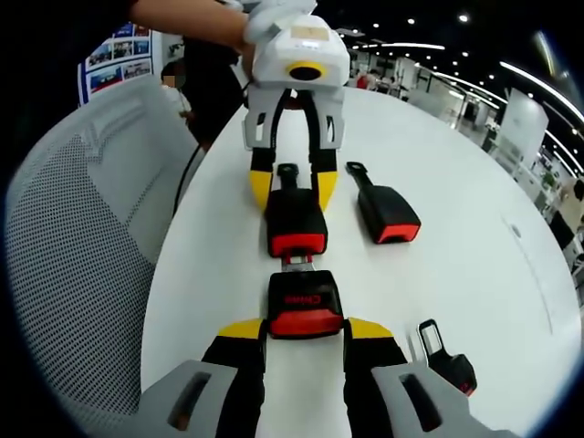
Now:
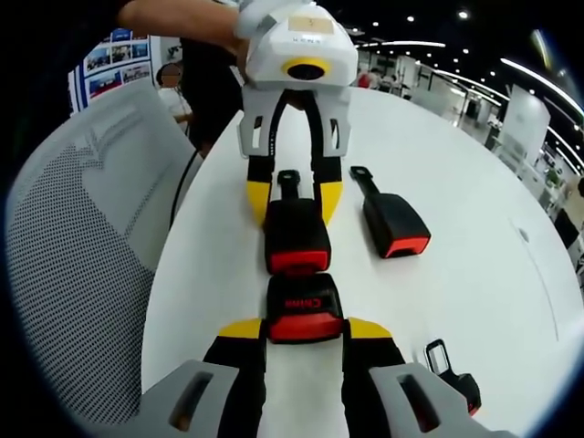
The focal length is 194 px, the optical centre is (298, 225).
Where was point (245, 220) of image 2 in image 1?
[248, 207]
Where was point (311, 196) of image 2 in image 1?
[309, 186]
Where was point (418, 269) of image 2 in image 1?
[409, 255]
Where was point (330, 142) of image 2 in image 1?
[326, 136]
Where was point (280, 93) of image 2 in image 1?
[281, 92]
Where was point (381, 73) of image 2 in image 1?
[380, 74]
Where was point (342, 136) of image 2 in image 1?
[337, 131]
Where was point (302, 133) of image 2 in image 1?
[300, 130]
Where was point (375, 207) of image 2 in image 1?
[369, 198]
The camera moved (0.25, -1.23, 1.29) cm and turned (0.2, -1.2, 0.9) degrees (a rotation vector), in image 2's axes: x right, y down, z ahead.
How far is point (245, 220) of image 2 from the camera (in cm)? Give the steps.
In image 1: (248, 207)
Lens distortion: small
Without the rotation = (248, 207) rotated by (-0.2, 1.2, -0.9) degrees = (252, 209)
Parallax in y = 209 − 220 = -11 px
Pixels from centre = 209 − 225 = -16 px
Depth = (focal length × move down − pixels from centre × move ahead) / parallax = (194 × (-1.23) − (-16) × 1.29) / (-11) = (-238.62 − (-20.64)) / (-11) = -217.98 / (-11) = 19.8 cm
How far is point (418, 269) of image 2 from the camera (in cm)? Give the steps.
In image 1: (409, 255)
Lens distortion: too large to triangulate
Depth ≈ 15.6 cm
